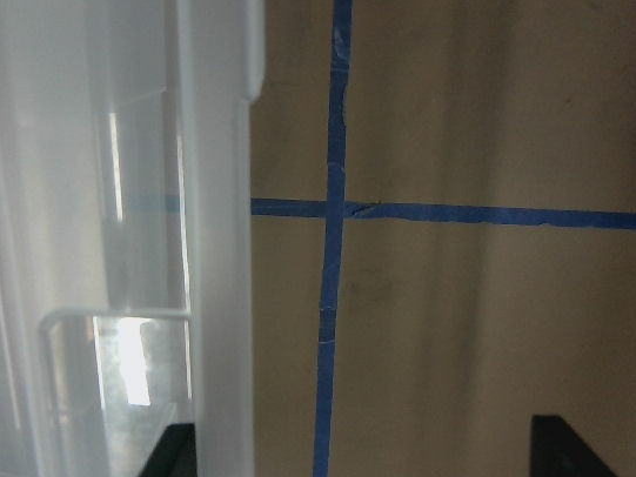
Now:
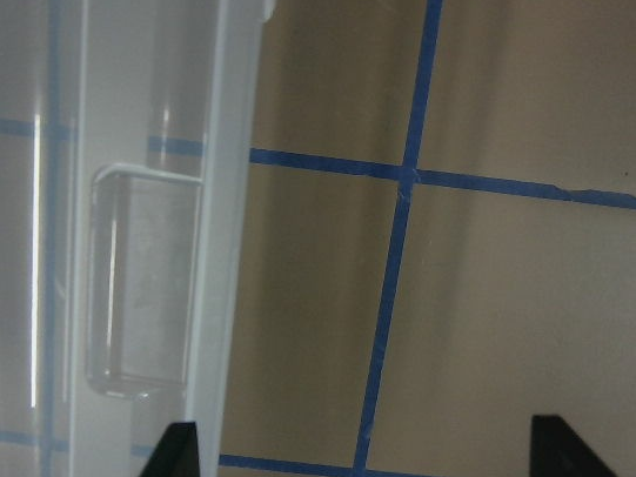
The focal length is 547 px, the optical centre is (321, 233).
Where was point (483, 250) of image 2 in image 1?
out of view
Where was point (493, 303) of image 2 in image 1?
out of view
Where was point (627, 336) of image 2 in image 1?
out of view
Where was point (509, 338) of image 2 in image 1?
out of view
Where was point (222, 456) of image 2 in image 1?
out of view
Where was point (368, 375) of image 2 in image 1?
out of view
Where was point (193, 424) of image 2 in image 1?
on the gripper
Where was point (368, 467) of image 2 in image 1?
out of view
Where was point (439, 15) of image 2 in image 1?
out of view
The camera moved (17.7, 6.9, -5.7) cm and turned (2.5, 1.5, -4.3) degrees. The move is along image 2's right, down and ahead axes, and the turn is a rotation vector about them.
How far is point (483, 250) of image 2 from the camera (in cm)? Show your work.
Same point in image 1: out of view, so can't triangulate
Depth by eye ≈ 39.1 cm
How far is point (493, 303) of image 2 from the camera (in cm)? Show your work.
Same point in image 1: out of view, so can't triangulate
Depth by eye ≈ 40.1 cm
